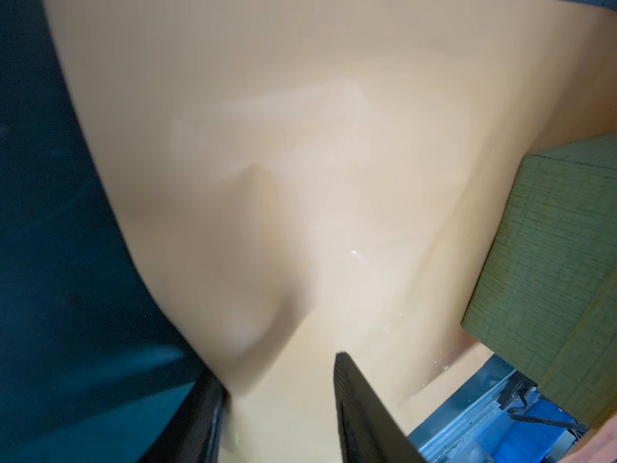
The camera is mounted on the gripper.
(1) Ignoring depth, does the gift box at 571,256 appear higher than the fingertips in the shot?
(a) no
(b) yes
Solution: b
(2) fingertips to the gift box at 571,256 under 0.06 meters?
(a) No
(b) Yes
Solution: a
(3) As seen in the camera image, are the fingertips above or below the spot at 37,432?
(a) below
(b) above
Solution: b
